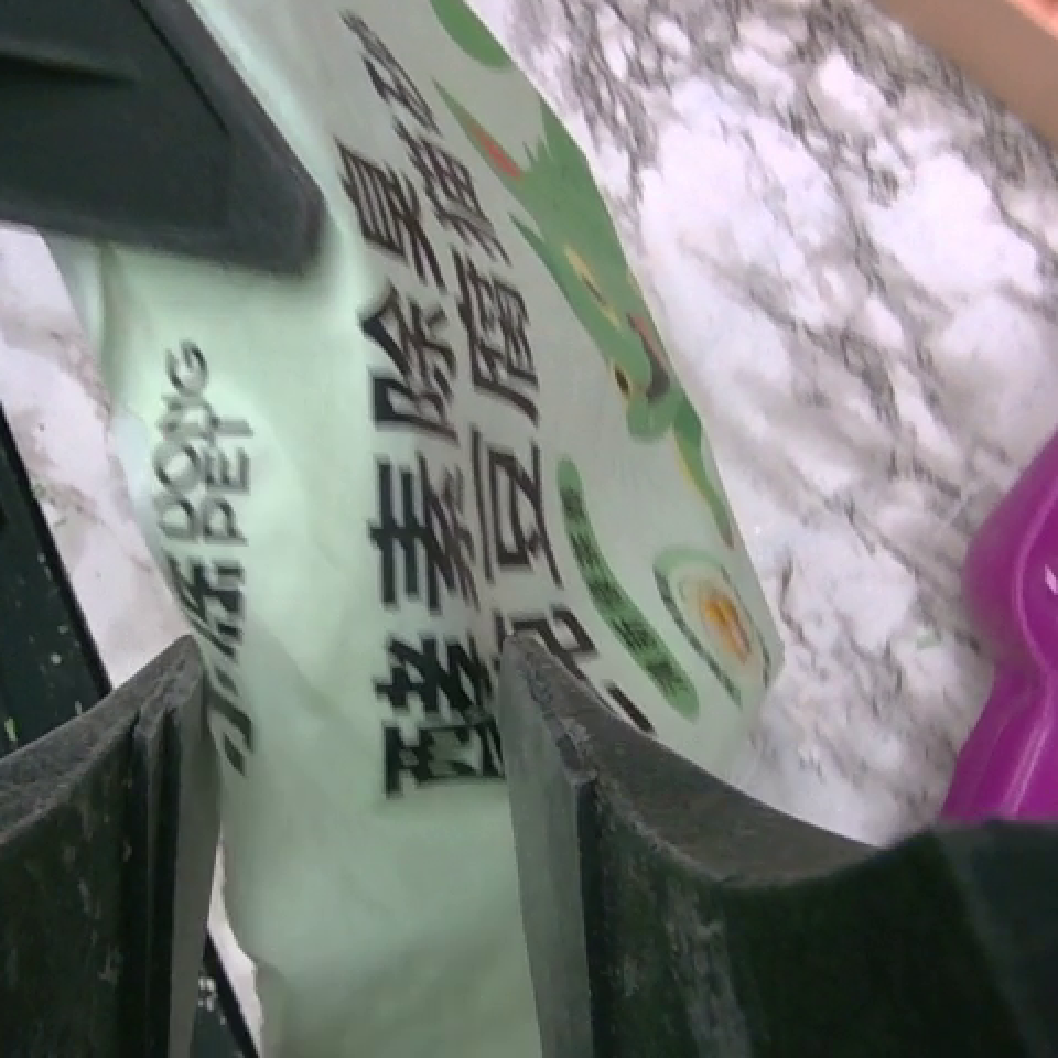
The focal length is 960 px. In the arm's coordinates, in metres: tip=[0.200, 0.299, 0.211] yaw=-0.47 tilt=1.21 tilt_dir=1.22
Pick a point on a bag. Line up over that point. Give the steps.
Bag: at (408, 430)
Where the gripper would land: (364, 656)
Offset right in the picture: about 0.014 m
Offset up in the picture: about 0.028 m
Picture right, in the arm's axes = (cos(yaw), sin(yaw)) = (cos(-0.47), sin(-0.47)) = (0.892, -0.453)
Picture up, in the arm's axes = (-sin(yaw), cos(yaw)) = (0.453, 0.892)
Move = offset right * picture right + offset up * picture up = 0.014 * (0.892, -0.453) + 0.028 * (0.453, 0.892) = (0.025, 0.019) m
New position = tip + move = (0.200, 0.299) + (0.025, 0.019) = (0.225, 0.318) m
Distance to move = sqrt(0.025^2 + 0.019^2) = 0.031 m
Lined up before moving (within 0.02 m)? 0.031 >= 0.02, so no
